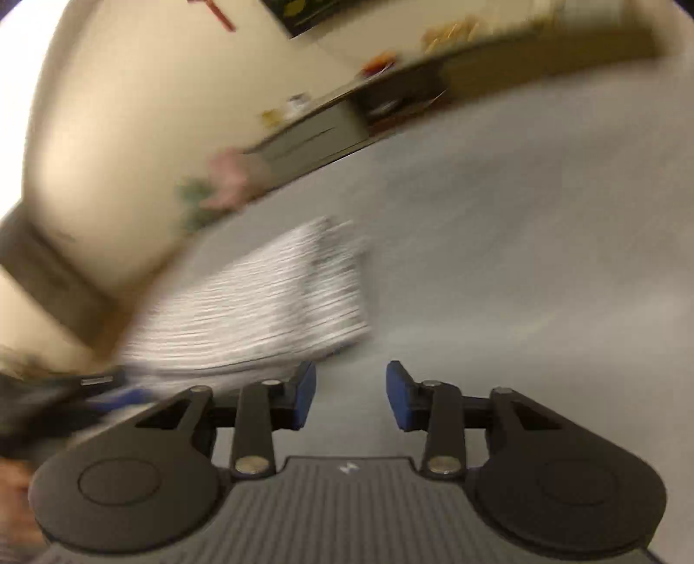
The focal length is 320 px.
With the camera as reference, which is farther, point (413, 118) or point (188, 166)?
point (188, 166)

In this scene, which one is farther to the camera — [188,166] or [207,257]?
[188,166]

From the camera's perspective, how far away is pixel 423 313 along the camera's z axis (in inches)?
8.72

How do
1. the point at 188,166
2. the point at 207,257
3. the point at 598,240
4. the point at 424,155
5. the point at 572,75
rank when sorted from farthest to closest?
the point at 188,166 → the point at 572,75 → the point at 207,257 → the point at 424,155 → the point at 598,240

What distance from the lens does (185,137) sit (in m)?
2.07

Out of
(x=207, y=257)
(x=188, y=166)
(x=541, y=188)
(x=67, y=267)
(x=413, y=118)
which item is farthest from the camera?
(x=67, y=267)

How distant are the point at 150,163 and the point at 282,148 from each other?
1.52m

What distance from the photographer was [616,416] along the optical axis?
10.9 cm

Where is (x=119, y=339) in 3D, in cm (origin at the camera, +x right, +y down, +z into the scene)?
(-203.5, 37.0, 239.6)

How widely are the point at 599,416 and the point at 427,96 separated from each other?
1.71 meters

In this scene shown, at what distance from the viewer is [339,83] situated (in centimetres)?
160.7

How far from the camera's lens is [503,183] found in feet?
0.87

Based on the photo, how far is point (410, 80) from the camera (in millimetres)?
1389

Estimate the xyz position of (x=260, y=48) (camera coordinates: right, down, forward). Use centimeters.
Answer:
(-51.9, -150.2, 149.6)

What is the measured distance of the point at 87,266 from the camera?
12.550ft

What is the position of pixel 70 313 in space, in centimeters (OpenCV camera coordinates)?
(-399.3, 22.2, 345.9)

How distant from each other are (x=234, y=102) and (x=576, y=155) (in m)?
2.19

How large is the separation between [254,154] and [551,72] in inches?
64.28

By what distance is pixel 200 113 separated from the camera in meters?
1.90

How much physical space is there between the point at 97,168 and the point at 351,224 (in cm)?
344.2

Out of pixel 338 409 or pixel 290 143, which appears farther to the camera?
pixel 290 143

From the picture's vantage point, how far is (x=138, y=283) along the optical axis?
129.79 inches

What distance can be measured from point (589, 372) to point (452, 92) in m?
1.49
